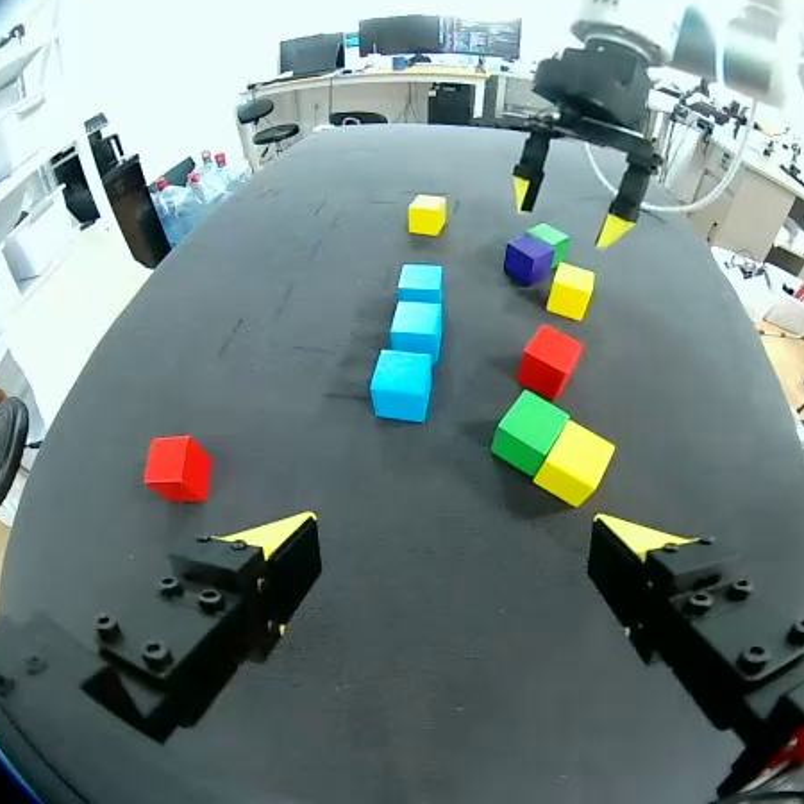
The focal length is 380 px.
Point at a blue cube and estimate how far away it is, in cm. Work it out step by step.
Location: (402, 376)
Edge pixels: (396, 418), (405, 352)
Apparent span = √((405 − 396)² + (418 − 352)²) = 67 px
True span ≈ 3.9 cm
Distance = focal length × true span ÷ apparent span = 380 × 3.9 ÷ 67 = 22.1 cm
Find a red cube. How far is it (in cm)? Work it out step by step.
Location: (552, 352)
Edge pixels: (524, 350), (570, 373)
Apparent span = √((570 − 524)² + (373 − 350)²) = 51 px
True span ≈ 3.2 cm
Distance = focal length × true span ÷ apparent span = 380 × 3.2 ÷ 51 = 23.8 cm
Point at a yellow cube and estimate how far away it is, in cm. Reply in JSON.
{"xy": [576, 463], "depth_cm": 18.3}
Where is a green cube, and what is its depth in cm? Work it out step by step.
Location: (529, 429)
Edge pixels: (509, 463), (546, 400)
Apparent span = √((546 − 509)² + (463 − 400)²) = 73 px
True span ≈ 4.1 cm
Distance = focal length × true span ÷ apparent span = 380 × 4.1 ÷ 73 = 21.3 cm
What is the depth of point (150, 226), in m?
1.325
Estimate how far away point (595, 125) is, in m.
0.252
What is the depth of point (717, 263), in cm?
38.1
